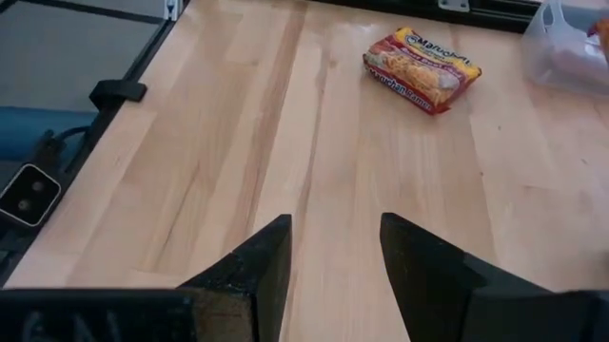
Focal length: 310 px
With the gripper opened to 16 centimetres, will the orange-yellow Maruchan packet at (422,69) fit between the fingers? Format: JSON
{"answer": true}
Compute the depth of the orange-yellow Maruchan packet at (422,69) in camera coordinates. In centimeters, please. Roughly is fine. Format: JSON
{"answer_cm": 37}
